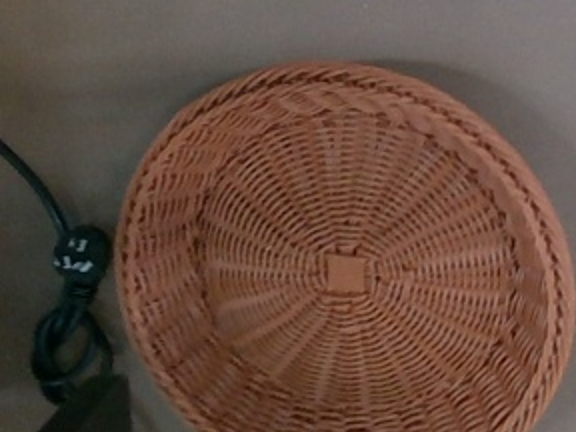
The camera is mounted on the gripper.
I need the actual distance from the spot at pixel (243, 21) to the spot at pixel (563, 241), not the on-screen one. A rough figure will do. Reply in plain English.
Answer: Best guess: 0.25 m.
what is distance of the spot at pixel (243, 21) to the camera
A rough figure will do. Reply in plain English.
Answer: It's about 0.51 m away.
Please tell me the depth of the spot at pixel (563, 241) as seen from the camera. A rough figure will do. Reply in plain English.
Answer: Maybe 0.43 m.
